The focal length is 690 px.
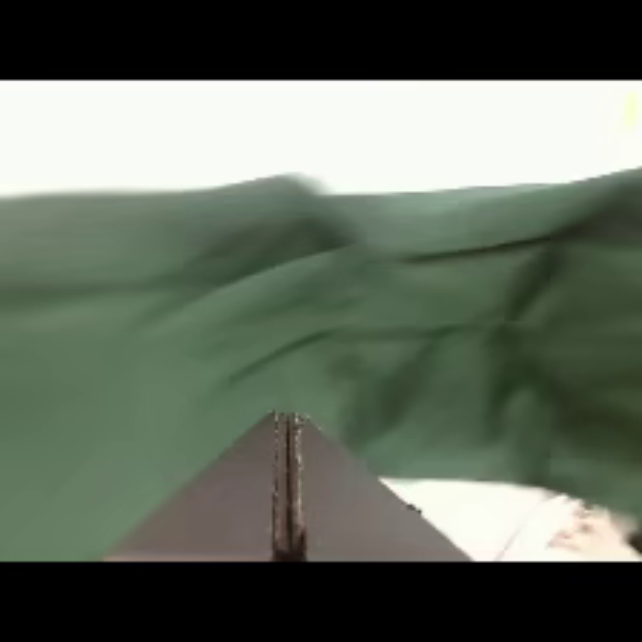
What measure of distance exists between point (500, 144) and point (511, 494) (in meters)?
0.23

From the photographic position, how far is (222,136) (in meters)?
0.28

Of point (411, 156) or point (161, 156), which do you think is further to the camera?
point (411, 156)

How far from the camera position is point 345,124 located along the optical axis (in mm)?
310

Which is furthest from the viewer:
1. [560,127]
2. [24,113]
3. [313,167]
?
[560,127]

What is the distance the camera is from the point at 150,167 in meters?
0.26

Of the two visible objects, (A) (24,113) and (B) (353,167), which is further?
(B) (353,167)

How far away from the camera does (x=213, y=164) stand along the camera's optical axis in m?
0.28

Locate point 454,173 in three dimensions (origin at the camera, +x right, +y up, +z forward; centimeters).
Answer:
(8.1, 8.3, 35.9)

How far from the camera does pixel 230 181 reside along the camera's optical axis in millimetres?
284

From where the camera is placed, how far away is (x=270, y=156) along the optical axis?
29.2 cm

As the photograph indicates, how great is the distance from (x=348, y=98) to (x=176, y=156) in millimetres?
88

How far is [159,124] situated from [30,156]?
4.9 centimetres

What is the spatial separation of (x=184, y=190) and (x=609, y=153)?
0.983 ft

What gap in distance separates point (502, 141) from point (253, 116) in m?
0.16

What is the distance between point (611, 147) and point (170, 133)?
30.7cm

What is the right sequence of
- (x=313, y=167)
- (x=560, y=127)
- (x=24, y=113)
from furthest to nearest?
(x=560, y=127) → (x=313, y=167) → (x=24, y=113)

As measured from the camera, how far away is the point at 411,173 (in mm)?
341

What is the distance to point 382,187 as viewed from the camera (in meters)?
0.33

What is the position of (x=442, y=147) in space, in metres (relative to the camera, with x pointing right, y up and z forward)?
(0.073, 0.094, 0.350)

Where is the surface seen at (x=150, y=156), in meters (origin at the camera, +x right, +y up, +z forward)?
(-0.056, 0.067, 0.261)

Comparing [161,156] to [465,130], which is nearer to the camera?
[161,156]

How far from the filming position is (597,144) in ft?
1.41
